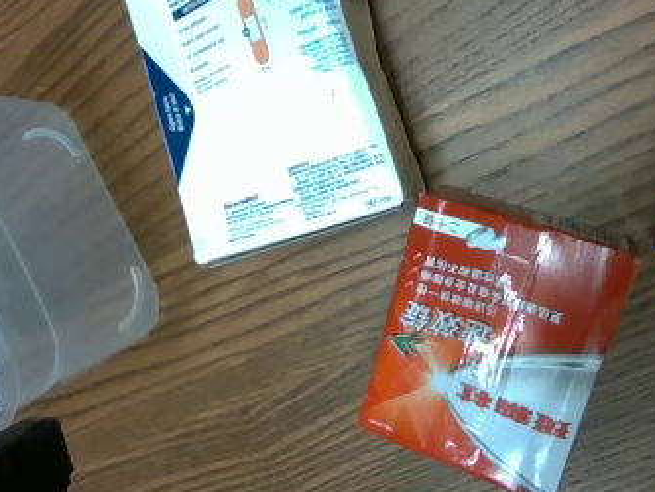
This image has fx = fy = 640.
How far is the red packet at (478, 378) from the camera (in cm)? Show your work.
Real span ~ 8.5 cm
Edges: (450, 463), (532, 221)
Apparent span = sqrt((532 - 450)**2 + (463 - 221)**2) = 256 px
Distance = focal length * real span / apparent span = 640 * 8.5 / 256 = 21.2 cm
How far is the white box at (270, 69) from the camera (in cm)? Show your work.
Real span ~ 7.9 cm
Edges: (157, 103), (373, 40)
Apparent span = sqrt((373 - 157)**2 + (103 - 40)**2) = 225 px
Distance = focal length * real span / apparent span = 640 * 7.9 / 225 = 22.5 cm
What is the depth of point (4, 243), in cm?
20.7
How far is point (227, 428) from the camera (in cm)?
27.7
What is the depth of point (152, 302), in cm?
26.7
